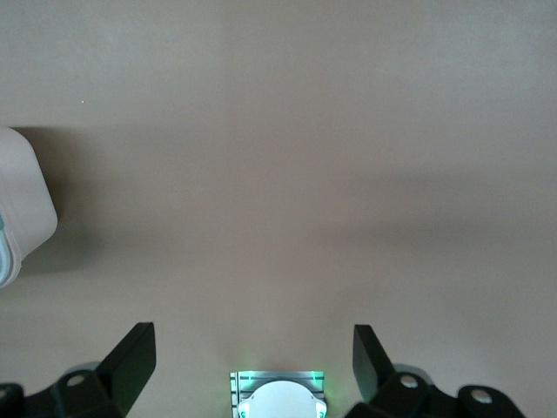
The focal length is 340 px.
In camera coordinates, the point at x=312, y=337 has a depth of sixty-six centimetres.
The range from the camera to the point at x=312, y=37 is forty-nine centimetres.
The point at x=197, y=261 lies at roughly sixty-one centimetres from the camera.
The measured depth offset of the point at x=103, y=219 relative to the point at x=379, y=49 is eight centimetres.
